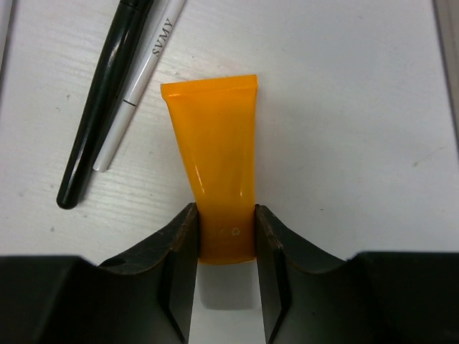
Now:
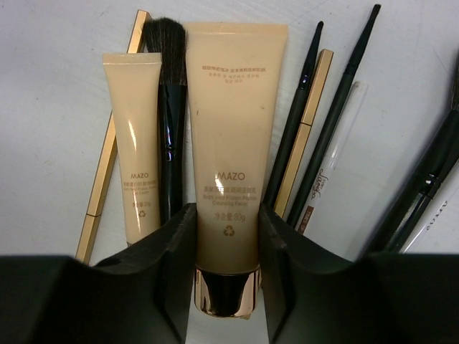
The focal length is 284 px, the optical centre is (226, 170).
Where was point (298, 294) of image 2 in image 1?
on the gripper
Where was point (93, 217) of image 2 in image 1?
out of view
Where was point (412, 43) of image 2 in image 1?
out of view
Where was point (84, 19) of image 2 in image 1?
out of view
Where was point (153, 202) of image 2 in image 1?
out of view
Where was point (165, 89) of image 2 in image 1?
out of view
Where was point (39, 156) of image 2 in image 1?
out of view
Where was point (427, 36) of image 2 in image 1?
out of view
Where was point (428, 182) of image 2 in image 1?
out of view
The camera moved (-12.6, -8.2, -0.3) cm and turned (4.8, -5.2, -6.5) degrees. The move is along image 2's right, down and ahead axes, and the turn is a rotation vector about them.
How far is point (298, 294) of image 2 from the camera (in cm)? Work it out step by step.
In image 1: it moves with the camera, so can't triangulate
Depth: about 5.8 cm
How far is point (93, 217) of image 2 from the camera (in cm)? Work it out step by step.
In image 1: out of view, so can't triangulate
Depth: about 15.7 cm
